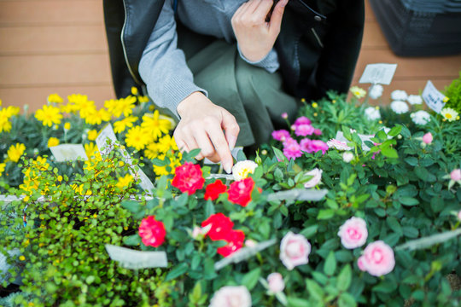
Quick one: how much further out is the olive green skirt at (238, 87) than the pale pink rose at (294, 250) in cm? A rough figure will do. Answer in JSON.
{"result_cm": 42}
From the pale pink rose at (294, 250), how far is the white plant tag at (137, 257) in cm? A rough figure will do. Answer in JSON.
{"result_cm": 17}
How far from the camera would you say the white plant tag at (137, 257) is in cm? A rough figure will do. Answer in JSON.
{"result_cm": 48}
